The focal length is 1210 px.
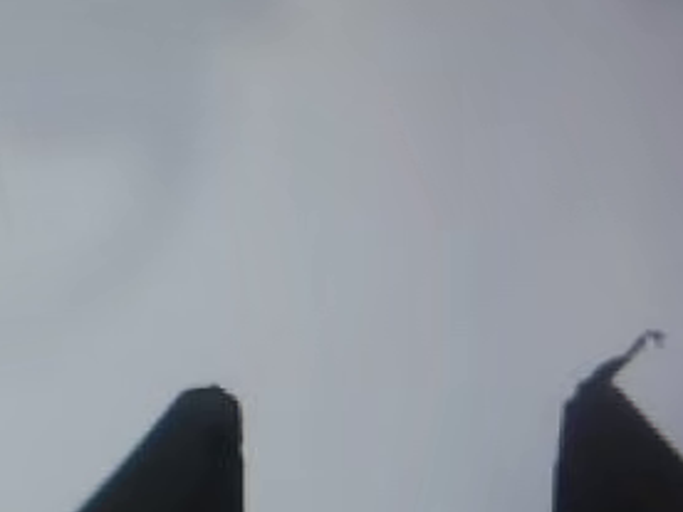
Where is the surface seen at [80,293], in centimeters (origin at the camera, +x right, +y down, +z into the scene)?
(-5.6, 0.8, 26.5)

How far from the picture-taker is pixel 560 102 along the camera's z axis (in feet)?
0.863

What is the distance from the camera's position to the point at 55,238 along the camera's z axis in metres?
0.262

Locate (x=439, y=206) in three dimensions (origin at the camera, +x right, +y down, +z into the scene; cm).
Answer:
(2.1, -1.1, 26.6)

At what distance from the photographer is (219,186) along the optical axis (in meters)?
0.262

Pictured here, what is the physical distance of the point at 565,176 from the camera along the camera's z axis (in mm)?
266

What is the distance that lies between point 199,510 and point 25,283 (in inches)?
6.89

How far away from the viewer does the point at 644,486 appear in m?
0.097

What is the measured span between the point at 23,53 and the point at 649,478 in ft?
0.621

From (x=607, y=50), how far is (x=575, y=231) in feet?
0.133

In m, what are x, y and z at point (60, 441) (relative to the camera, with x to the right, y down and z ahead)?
(-0.061, 0.040, 0.271)

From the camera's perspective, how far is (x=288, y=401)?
0.896 feet

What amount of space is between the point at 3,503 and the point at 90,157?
7.8 cm

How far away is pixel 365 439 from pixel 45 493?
70mm

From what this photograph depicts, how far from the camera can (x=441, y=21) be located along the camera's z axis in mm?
258

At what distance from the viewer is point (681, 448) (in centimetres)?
28.2

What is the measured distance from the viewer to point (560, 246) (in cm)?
27.0

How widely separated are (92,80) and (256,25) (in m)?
0.036
